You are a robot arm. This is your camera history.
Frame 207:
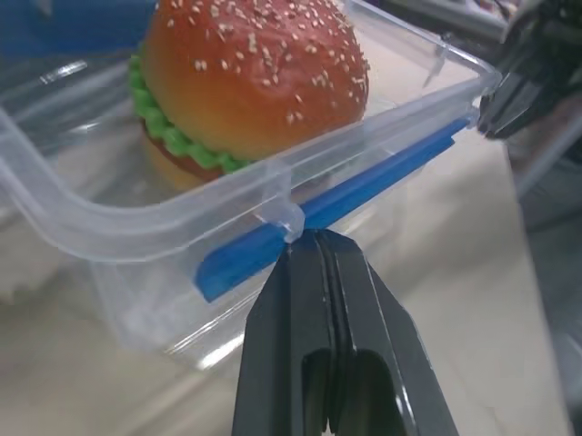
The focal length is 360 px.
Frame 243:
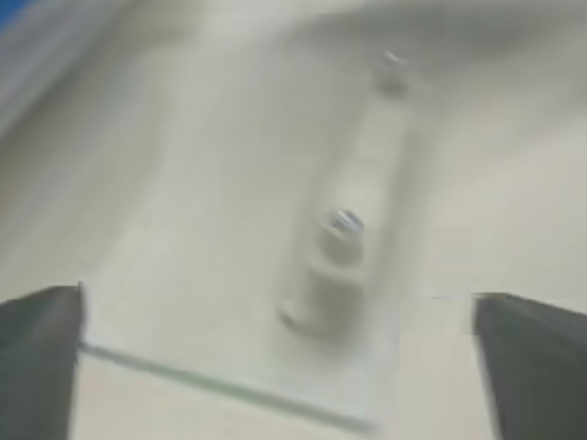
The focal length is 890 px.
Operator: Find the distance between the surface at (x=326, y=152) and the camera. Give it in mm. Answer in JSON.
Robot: {"estimate_mm": 325}
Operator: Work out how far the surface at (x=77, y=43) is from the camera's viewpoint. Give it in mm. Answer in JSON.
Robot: {"estimate_mm": 313}
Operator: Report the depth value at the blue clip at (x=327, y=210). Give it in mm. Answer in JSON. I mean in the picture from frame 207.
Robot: {"estimate_mm": 116}
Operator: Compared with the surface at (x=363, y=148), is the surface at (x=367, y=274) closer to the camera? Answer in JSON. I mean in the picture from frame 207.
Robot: {"estimate": true}
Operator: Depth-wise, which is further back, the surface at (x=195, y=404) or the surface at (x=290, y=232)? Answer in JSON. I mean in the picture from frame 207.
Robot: {"estimate": "surface at (x=195, y=404)"}
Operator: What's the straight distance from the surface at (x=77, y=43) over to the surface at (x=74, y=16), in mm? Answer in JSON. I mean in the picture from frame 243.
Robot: {"estimate_mm": 12}
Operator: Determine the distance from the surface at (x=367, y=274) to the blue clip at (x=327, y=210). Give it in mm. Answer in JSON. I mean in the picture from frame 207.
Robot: {"estimate_mm": 46}
